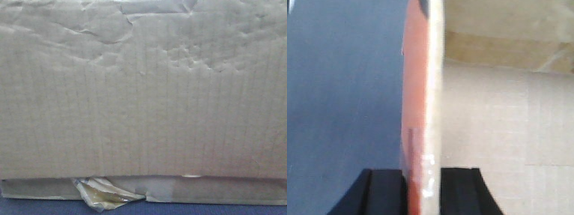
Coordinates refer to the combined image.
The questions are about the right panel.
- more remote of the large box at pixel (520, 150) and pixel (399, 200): The large box at pixel (520, 150)
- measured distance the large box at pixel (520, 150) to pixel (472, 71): 0.061 metres
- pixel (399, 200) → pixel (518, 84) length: 0.164 metres
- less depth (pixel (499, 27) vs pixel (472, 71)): Pixel (499, 27)
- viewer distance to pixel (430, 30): 0.100 metres
